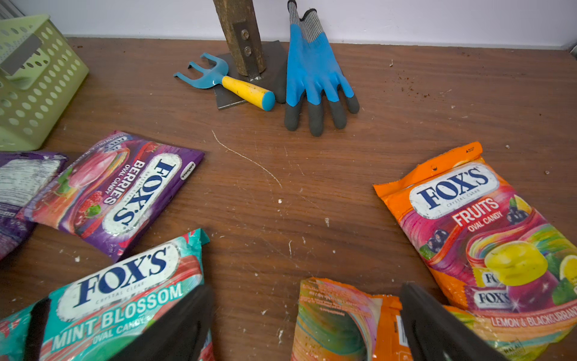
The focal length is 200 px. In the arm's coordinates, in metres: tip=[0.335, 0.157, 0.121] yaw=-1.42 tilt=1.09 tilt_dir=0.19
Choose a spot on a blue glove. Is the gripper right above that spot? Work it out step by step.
Blue glove: at (315, 75)
Where the gripper would land: (306, 314)
Gap right in the picture ≈ 0.021 m
Gap up in the picture ≈ 0.292 m
Picture right, in the arm's axes = (cos(yaw), sin(yaw)) = (cos(-1.42), sin(-1.42)) = (0.150, -0.989)
Picture up, in the arm's axes = (-sin(yaw), cos(yaw)) = (0.989, 0.150)
Move = gap right · picture right + gap up · picture up = 0.021 · (0.150, -0.989) + 0.292 · (0.989, 0.150) = (0.292, 0.023) m
Target = tip + move = (0.335, 0.157) + (0.292, 0.023) = (0.627, 0.180) m
Length of the move = √(0.292² + 0.023²) = 0.293 m
Lined up (within 0.02 m)? 0.293 ≥ 0.02, so no
